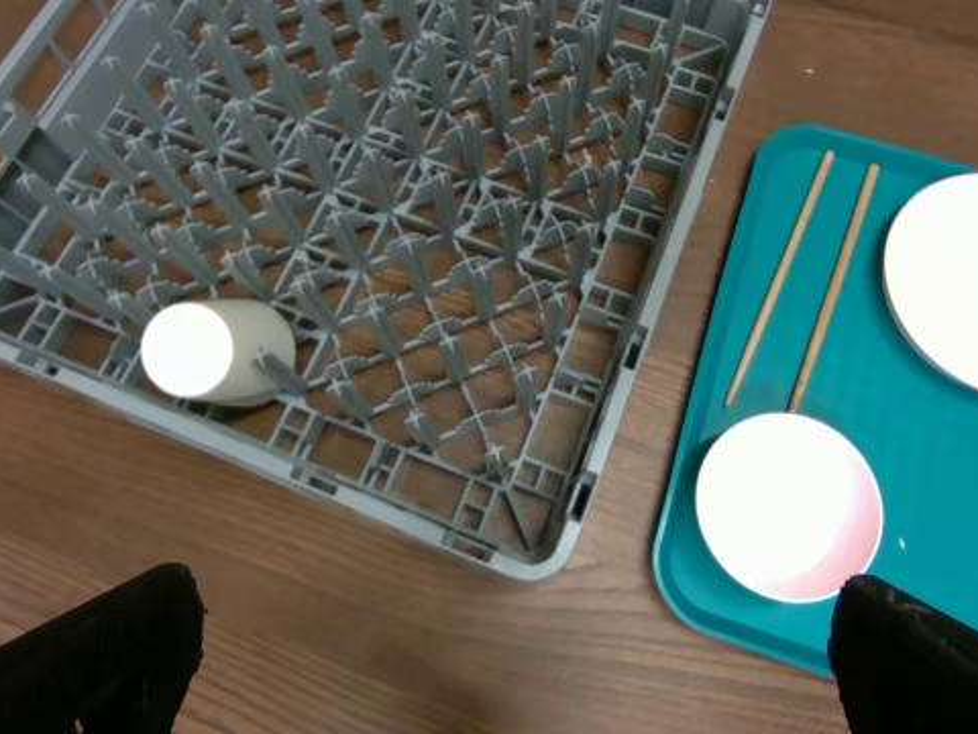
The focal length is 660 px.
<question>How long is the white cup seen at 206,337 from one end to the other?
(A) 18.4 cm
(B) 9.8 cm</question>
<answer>B</answer>
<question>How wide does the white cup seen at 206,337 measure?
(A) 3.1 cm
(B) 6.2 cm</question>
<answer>B</answer>
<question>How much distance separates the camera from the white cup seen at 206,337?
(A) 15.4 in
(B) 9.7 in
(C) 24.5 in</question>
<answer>A</answer>
